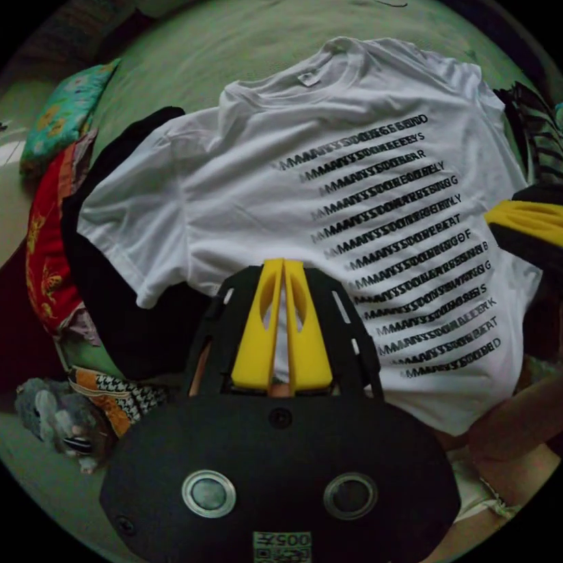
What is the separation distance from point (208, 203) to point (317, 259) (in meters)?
0.159

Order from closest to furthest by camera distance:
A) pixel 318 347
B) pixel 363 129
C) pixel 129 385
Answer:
pixel 318 347 < pixel 363 129 < pixel 129 385

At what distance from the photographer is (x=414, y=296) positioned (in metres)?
0.225

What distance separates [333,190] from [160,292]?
0.261 metres

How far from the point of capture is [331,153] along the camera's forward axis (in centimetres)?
22.5

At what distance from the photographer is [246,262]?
240mm

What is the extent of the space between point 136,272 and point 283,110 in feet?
1.018

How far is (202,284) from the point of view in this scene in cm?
23.1

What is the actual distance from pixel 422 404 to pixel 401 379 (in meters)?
0.074

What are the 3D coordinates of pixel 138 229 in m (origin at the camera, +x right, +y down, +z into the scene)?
(-0.195, -0.068, 0.213)

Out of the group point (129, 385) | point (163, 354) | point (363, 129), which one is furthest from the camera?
point (129, 385)

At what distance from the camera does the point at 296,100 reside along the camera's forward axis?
21.0cm

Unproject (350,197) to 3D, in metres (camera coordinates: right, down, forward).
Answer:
(0.093, -0.111, 0.232)

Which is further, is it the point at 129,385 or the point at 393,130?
the point at 129,385

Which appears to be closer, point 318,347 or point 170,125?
point 318,347

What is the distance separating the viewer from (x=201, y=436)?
42mm

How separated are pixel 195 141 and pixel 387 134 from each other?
0.269m

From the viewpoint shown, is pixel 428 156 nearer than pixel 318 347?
No

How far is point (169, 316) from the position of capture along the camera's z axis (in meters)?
0.242

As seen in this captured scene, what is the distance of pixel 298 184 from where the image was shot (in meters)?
0.239

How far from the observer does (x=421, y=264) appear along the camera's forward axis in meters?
0.220

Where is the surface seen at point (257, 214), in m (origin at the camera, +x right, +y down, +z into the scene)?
(-0.032, -0.088, 0.243)

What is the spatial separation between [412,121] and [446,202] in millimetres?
136
